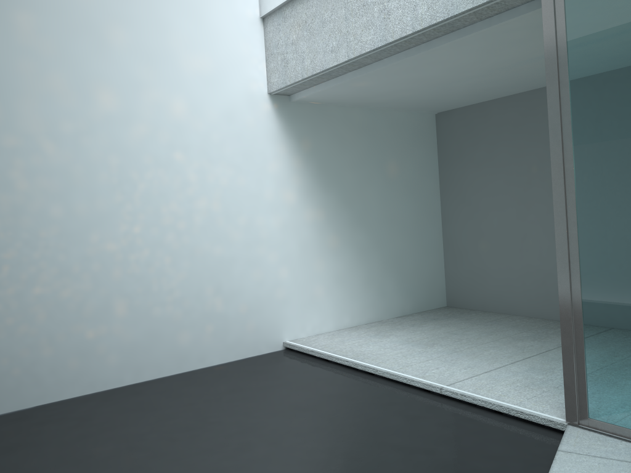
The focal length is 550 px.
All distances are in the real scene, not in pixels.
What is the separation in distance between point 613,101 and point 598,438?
1438mm

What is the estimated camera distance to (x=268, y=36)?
4.42 m

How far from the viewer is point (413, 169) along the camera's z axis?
544cm

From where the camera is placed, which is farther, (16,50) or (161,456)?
(16,50)

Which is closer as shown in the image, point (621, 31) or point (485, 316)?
point (621, 31)

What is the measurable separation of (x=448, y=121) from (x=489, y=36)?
7.83 feet

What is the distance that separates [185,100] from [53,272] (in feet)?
5.00

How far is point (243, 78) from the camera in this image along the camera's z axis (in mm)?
4355

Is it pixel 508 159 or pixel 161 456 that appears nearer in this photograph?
pixel 161 456

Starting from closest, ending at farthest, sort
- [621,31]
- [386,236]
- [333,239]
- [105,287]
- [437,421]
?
[621,31] < [437,421] < [105,287] < [333,239] < [386,236]

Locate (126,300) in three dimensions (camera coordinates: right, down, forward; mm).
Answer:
(-1304, 571, 3771)

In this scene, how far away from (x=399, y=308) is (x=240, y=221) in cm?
191

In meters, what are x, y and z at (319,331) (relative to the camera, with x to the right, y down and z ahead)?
(0.03, 0.99, 4.71)

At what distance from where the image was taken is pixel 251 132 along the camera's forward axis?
4387mm

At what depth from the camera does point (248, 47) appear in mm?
4394

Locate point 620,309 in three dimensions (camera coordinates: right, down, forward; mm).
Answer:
(1293, 389, 2313)

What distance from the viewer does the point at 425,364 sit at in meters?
3.61

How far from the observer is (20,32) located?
344 cm

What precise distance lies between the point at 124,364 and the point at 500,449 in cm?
251

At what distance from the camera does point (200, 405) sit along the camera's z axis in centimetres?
325

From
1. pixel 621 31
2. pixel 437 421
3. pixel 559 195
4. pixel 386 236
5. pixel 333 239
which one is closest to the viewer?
pixel 621 31

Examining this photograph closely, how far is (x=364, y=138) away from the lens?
5079mm

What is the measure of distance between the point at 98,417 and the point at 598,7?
3.30 metres
